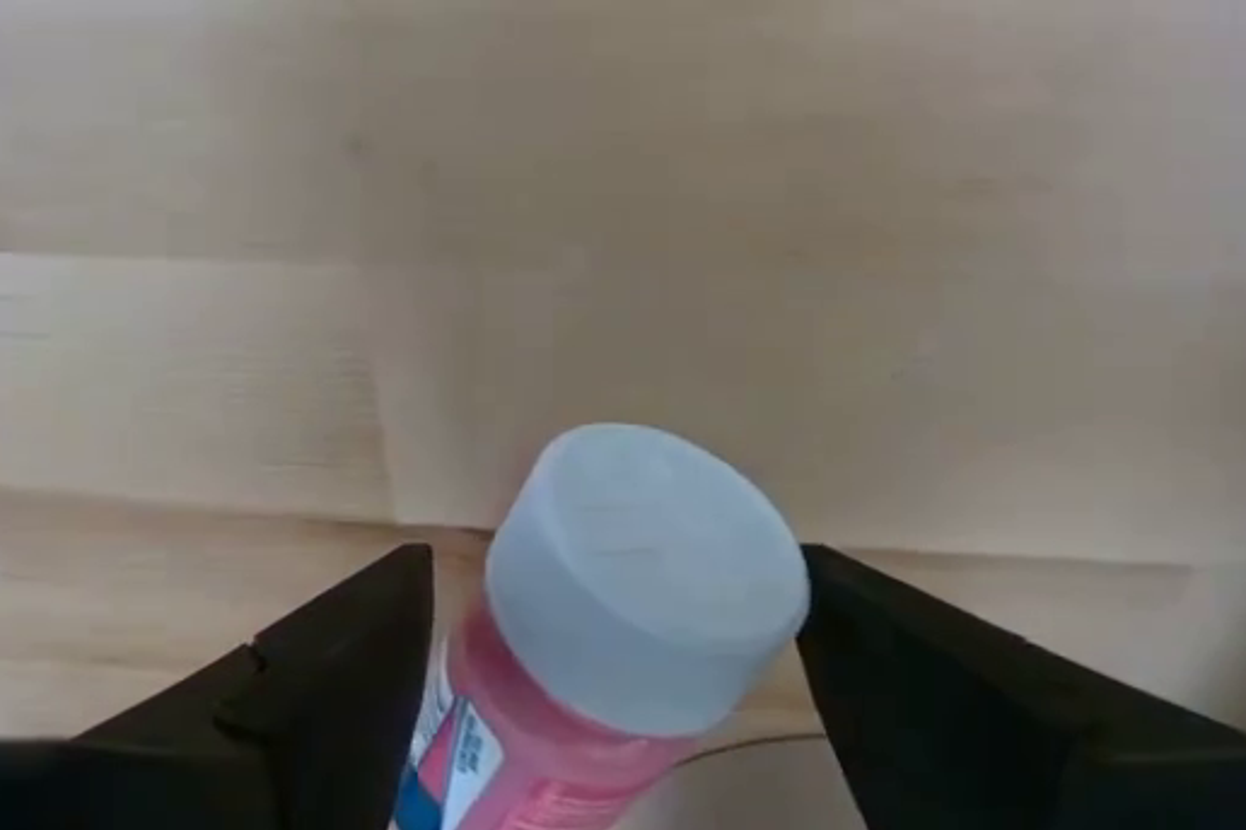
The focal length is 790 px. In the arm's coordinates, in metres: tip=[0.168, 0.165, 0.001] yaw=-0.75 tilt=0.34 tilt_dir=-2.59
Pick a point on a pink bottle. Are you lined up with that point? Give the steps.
Pink bottle: at (590, 652)
Where the gripper would land: (621, 572)
Gap right in the image ≈ -0.003 m
Gap up in the image ≈ 0.004 m
Image right, in the arm's axes = (cos(yaw), sin(yaw)) = (cos(-0.75), sin(-0.75)) = (0.732, -0.682)
Image up, in the arm's axes = (-sin(yaw), cos(yaw)) = (0.682, 0.732)
Move = gap right × image right + gap up × image up = -0.003 × (0.732, -0.682) + 0.004 × (0.682, 0.732) = (0.001, 0.005) m
Goal = tip + move = (0.168, 0.165) + (0.001, 0.005) = (0.169, 0.170) m
Length of the move = √(0.001² + 0.005²) = 0.005 m
Lined up (within 0.02 m)? 0.005 < 0.02, so yes
